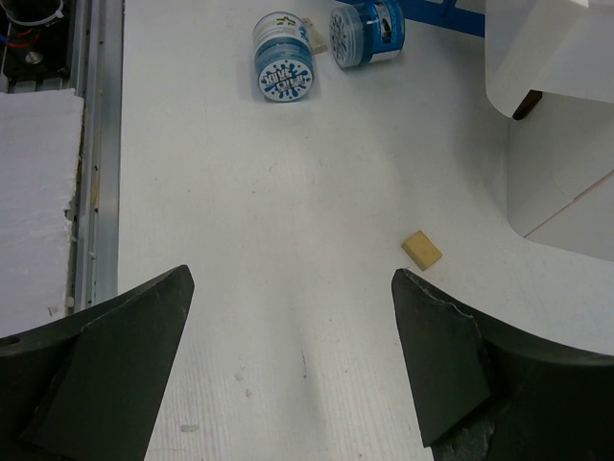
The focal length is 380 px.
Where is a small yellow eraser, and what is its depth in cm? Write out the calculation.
Location: (418, 247)
Edges: (410, 237), (433, 263)
Size in pixels = sqrt((433 - 410)^2 + (263 - 237)^2) = 35 px
Real size: about 3.2 cm
Depth = focal length * real size / size in pixels = 380 * 3.2 / 35 = 34.7 cm
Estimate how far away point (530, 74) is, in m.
0.225
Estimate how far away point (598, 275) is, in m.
0.363
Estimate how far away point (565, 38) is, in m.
0.201
